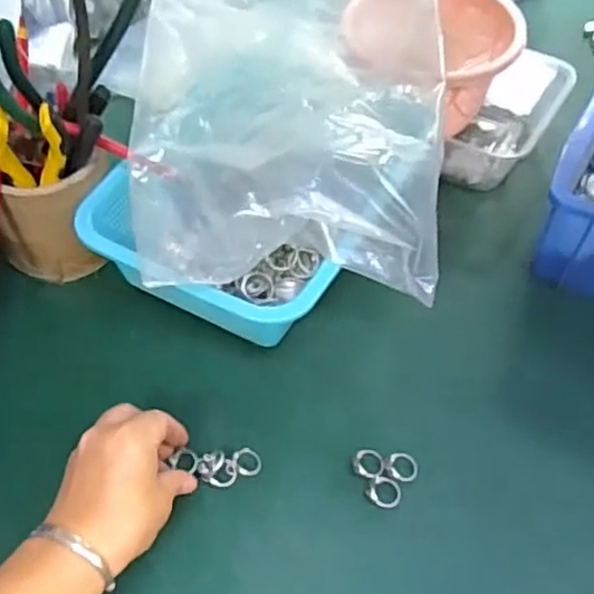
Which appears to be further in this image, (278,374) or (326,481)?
(278,374)

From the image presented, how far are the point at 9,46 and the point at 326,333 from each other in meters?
0.277

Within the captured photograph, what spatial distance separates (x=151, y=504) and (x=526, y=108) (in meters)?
0.546

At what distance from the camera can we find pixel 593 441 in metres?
0.477

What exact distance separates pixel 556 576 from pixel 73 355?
14.80 inches

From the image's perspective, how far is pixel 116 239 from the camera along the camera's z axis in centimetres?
50.6

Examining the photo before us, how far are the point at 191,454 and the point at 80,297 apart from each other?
0.599 ft

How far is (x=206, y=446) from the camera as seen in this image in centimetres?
46.3

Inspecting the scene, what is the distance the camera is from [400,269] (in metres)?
0.478

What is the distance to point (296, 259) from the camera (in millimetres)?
564

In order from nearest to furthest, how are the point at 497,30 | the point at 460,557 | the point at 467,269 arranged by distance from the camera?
the point at 460,557 < the point at 467,269 < the point at 497,30

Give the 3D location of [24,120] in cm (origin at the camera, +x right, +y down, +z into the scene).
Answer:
(-17.5, -10.7, 44.6)

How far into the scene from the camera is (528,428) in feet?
1.587

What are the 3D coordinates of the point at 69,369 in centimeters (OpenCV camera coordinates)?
(-17.5, 5.8, 50.9)

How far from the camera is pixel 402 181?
1.510 feet

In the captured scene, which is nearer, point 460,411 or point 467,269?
point 460,411

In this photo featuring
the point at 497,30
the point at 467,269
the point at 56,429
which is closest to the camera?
the point at 56,429

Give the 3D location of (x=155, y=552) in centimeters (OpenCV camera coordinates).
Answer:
(-9.0, 16.2, 40.4)

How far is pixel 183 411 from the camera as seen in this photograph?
0.483 meters

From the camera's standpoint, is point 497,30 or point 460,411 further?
point 497,30

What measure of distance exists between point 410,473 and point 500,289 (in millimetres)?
186

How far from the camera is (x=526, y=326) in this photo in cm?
54.3

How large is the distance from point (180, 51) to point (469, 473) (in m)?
0.409
